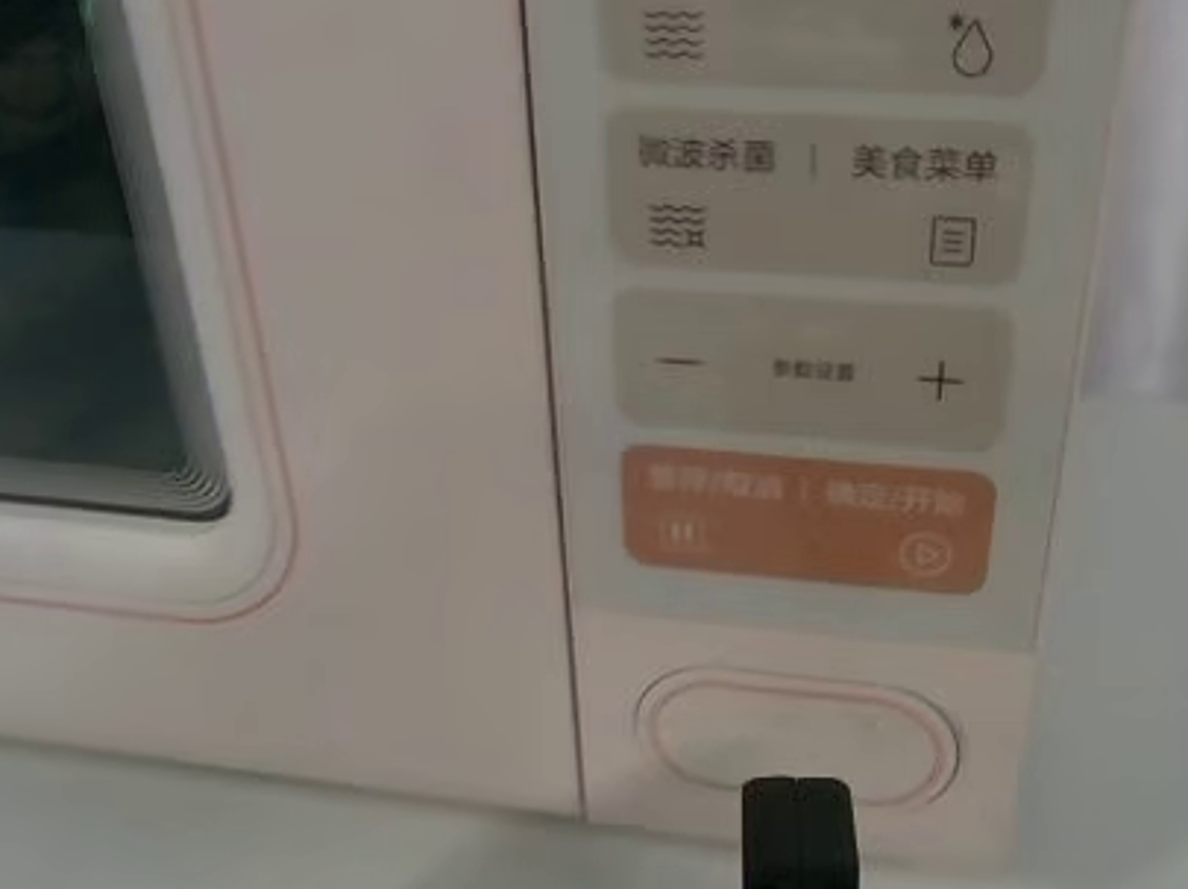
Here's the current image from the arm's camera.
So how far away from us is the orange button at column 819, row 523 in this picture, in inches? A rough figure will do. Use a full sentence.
The orange button at column 819, row 523 has a depth from the camera of 7 inches.
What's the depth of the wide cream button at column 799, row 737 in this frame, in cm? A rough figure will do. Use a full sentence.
The distance between the lens and the wide cream button at column 799, row 737 is 20 centimeters.
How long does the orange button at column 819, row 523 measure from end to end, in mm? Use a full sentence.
The longest visible dimension of the orange button at column 819, row 523 is 58 millimeters.
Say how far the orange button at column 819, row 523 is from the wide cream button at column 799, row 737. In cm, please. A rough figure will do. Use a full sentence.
The 3D distance between the orange button at column 819, row 523 and the wide cream button at column 799, row 737 comes to 5 centimeters.
